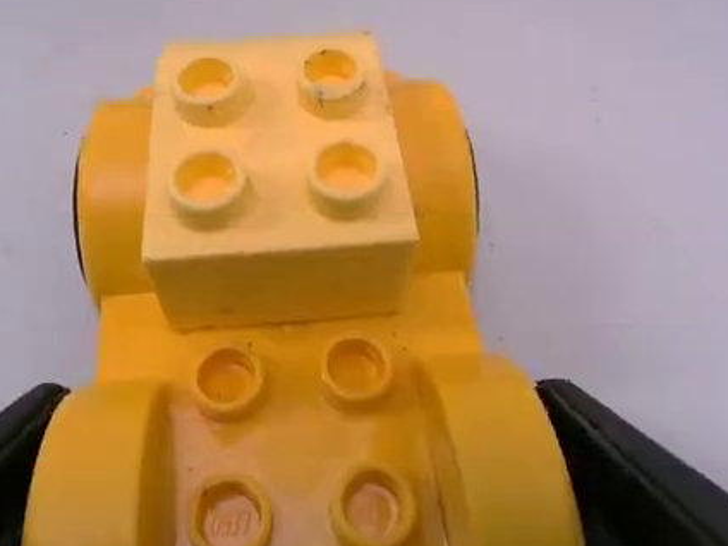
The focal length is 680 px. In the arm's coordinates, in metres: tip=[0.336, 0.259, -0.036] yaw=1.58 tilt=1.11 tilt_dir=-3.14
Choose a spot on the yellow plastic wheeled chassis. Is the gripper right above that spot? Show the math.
Yellow plastic wheeled chassis: pixel (297, 333)
Going straight down, the gripper lands at: (305, 421)
Offset right in the image ≈ -0.001 m
Offset up in the image ≈ 0.005 m
Image right, in the arm's axes = (cos(yaw), sin(yaw)) = (cos(1.58), sin(1.58)) = (-0.009, 1.000)
Image up, in the arm's axes = (-sin(yaw), cos(yaw)) = (-1.000, -0.009)
Move = offset right · image right + offset up · image up = -0.001 · (-0.009, 1.000) + 0.005 · (-1.000, -0.009) = (-0.005, -0.001) m
Goal = tip + move = (0.336, 0.259) + (-0.005, -0.001) = (0.331, 0.258) m
Distance to move = √((-0.005)² + (-0.001)²) = 0.005 m
Lined up (within 0.02 m)? 0.005 < 0.02, so yes
